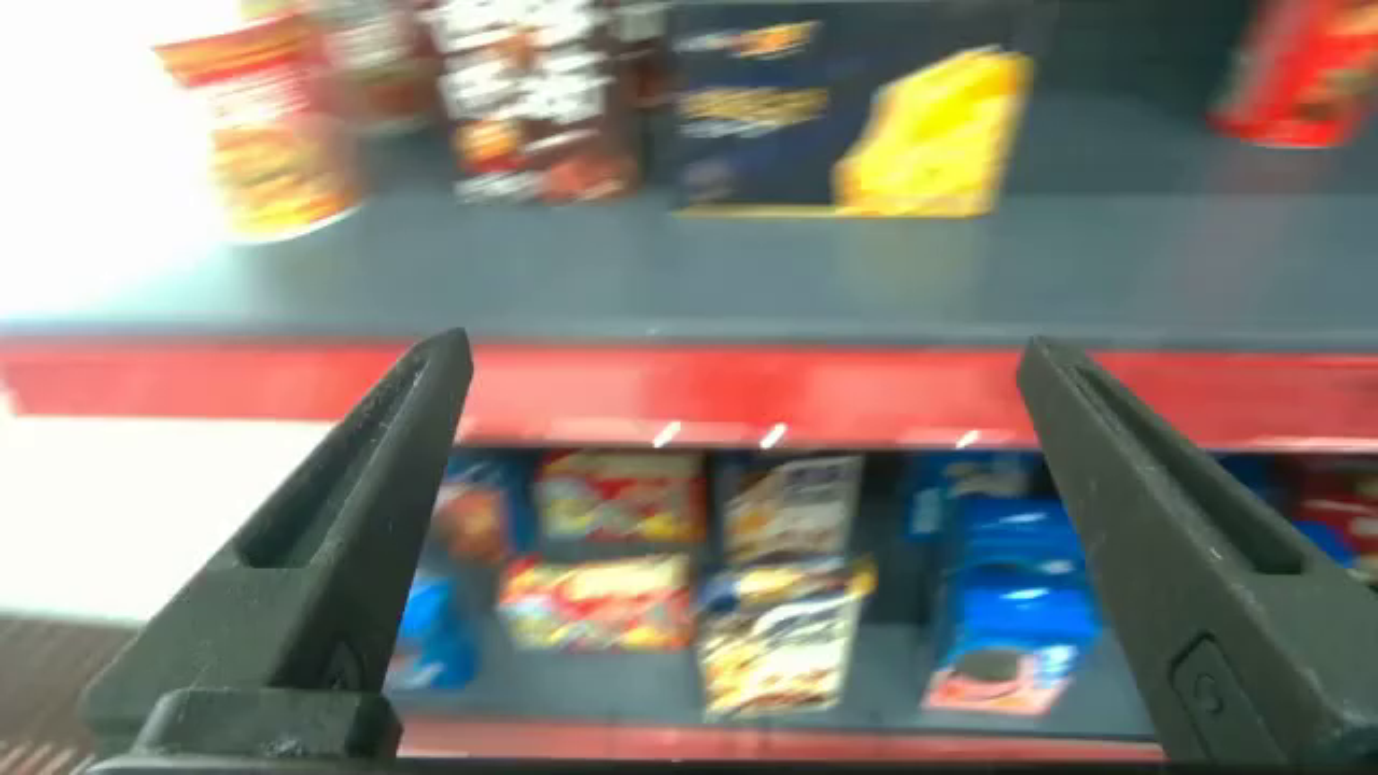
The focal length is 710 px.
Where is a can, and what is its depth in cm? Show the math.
Position in the image: (250, 72)
Edge pixels: (207, 146), (337, 103)
Size in pixels = sqrt((337 - 207)**2 + (146 - 103)**2) = 137 px
True size ~ 5.8 cm
Depth = focal length * true size / size in pixels = 710 * 5.8 / 137 = 30.1 cm
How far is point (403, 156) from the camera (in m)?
0.387
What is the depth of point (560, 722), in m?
0.547
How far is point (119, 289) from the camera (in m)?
0.298
